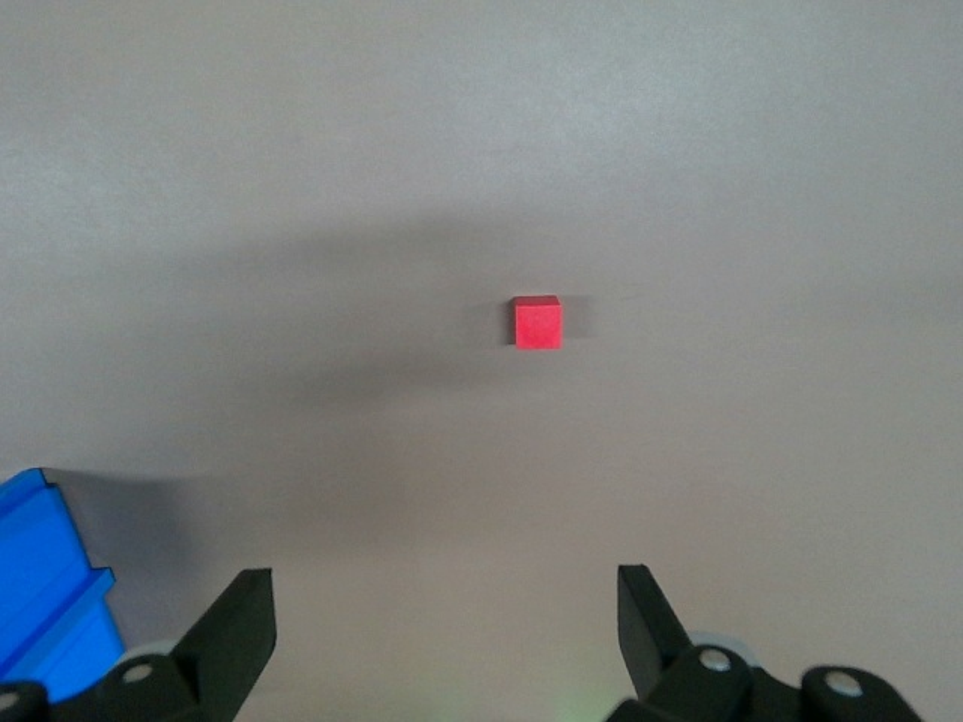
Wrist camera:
<question>To line the hand up with the red cube seen at [537, 321], how far left or right, and how far up or down?
a: right 2in and down 2in
b: right 2in and up 2in
c: left 2in and down 2in
d: left 2in and up 2in</question>
<answer>b</answer>
<question>if the hand moves 20in straight ahead, does it still fall short of the red cube seen at [537, 321]
a: Yes
b: No</question>
<answer>b</answer>
